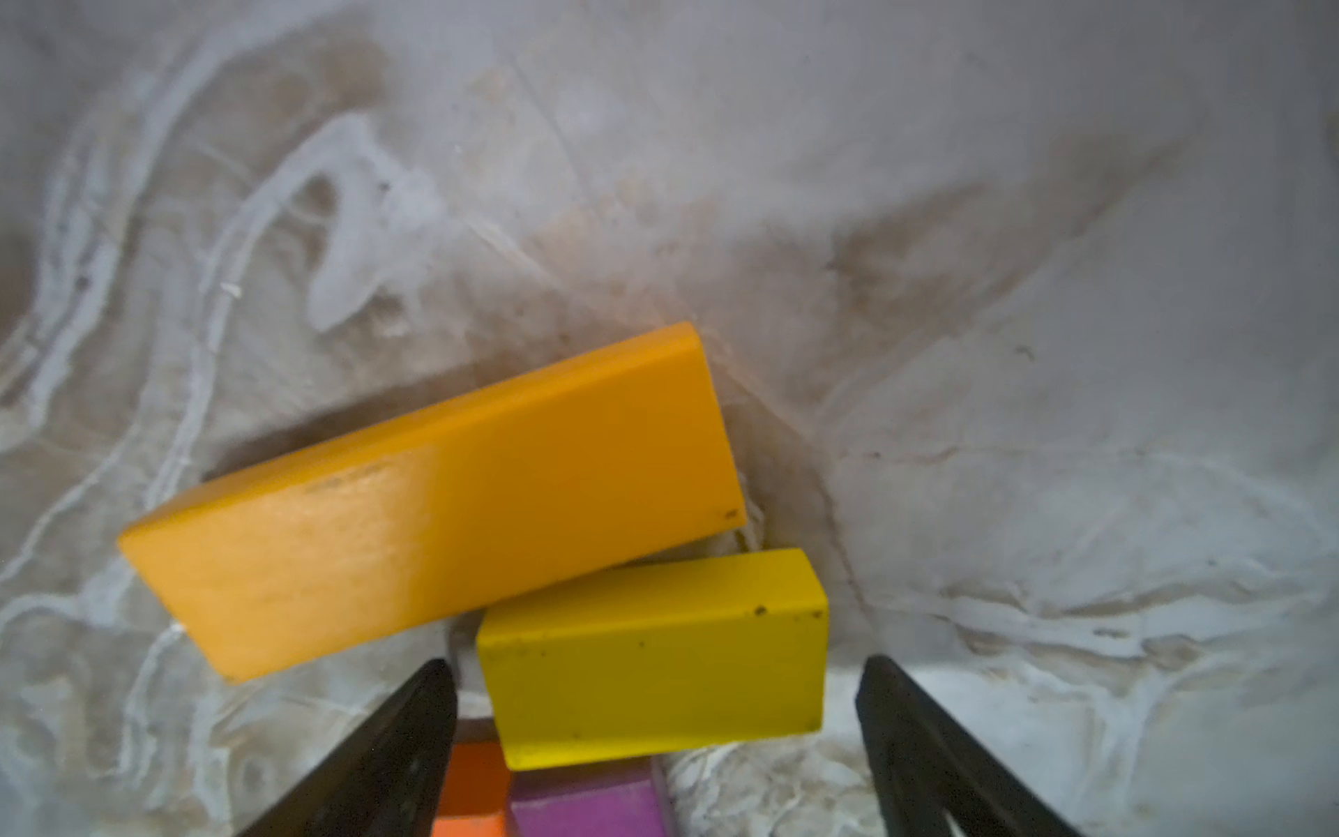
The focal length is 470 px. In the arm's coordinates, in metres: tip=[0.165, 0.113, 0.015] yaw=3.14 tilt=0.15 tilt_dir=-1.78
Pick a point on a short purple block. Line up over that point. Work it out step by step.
Short purple block: at (586, 804)
Spot straight below the gripper: (662, 682)
Error right in the picture ≈ -0.016 m
Error up in the picture ≈ -0.021 m
Picture right, in the arm's axes = (cos(yaw), sin(yaw)) = (cos(3.14), sin(3.14)) = (-1.000, 0.002)
Picture up, in the arm's axes = (-sin(yaw), cos(yaw)) = (-0.002, -1.000)
Move = error right * picture right + error up * picture up = -0.016 * (-1.000, 0.002) + (-0.021) * (-0.002, -1.000) = (0.016, 0.021) m
Target = tip + move = (0.165, 0.113) + (0.016, 0.021) = (0.181, 0.134) m
Distance to move = sqrt(0.016^2 + 0.021^2) = 0.026 m
Already lined up (within 0.02 m)? 0.026 >= 0.02, so no
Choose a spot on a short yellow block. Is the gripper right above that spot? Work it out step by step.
Short yellow block: at (651, 659)
Spot straight below the gripper: (662, 682)
Error right in the picture ≈ -0.002 m
Error up in the picture ≈ 0.013 m
Picture right, in the arm's axes = (cos(yaw), sin(yaw)) = (cos(3.14), sin(3.14)) = (-1.000, 0.002)
Picture up, in the arm's axes = (-sin(yaw), cos(yaw)) = (-0.002, -1.000)
Move = error right * picture right + error up * picture up = -0.002 * (-1.000, 0.002) + 0.013 * (-0.002, -1.000) = (0.002, -0.013) m
Target = tip + move = (0.165, 0.113) + (0.002, -0.013) = (0.167, 0.100) m
Distance to move = sqrt(0.002^2 + (-0.013)^2) = 0.013 m
Lined up (within 0.02 m)? 0.013 < 0.02, so yes
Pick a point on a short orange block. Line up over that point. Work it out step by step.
Short orange block: at (470, 789)
Spot straight below the gripper: (662, 682)
Error right in the picture ≈ -0.040 m
Error up in the picture ≈ -0.020 m
Picture right, in the arm's axes = (cos(yaw), sin(yaw)) = (cos(3.14), sin(3.14)) = (-1.000, 0.002)
Picture up, in the arm's axes = (-sin(yaw), cos(yaw)) = (-0.002, -1.000)
Move = error right * picture right + error up * picture up = -0.040 * (-1.000, 0.002) + (-0.020) * (-0.002, -1.000) = (0.040, 0.020) m
Target = tip + move = (0.165, 0.113) + (0.040, 0.020) = (0.205, 0.133) m
Distance to move = sqrt(0.040^2 + 0.020^2) = 0.045 m
Already lined up (within 0.02 m)? 0.045 >= 0.02, so no
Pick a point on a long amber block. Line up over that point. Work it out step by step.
Long amber block: at (434, 501)
Spot straight below the gripper: (662, 682)
Error right in the picture ≈ -0.034 m
Error up in the picture ≈ 0.045 m
Picture right, in the arm's axes = (cos(yaw), sin(yaw)) = (cos(3.14), sin(3.14)) = (-1.000, 0.002)
Picture up, in the arm's axes = (-sin(yaw), cos(yaw)) = (-0.002, -1.000)
Move = error right * picture right + error up * picture up = -0.034 * (-1.000, 0.002) + 0.045 * (-0.002, -1.000) = (0.034, -0.045) m
Target = tip + move = (0.165, 0.113) + (0.034, -0.045) = (0.199, 0.068) m
Distance to move = sqrt(0.034^2 + (-0.045)^2) = 0.056 m
Already lined up (within 0.02 m)? 0.056 >= 0.02, so no
